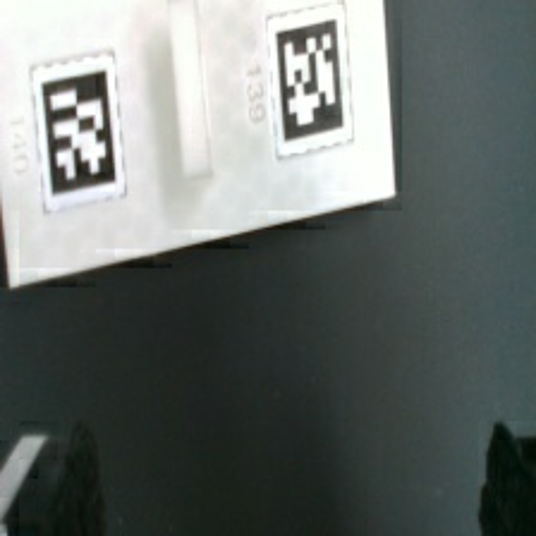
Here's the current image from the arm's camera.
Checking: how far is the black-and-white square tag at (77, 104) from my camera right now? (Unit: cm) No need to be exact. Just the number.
12
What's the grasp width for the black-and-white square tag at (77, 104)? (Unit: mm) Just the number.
24
